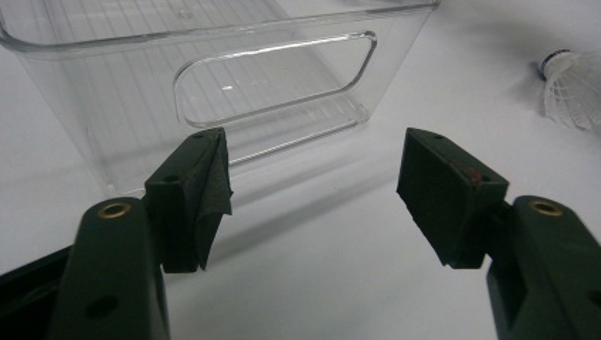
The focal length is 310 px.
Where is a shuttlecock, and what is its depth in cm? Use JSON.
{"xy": [569, 70], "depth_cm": 26.5}
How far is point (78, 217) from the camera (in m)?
0.128
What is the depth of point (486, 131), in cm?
22.3
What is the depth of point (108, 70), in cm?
8.0
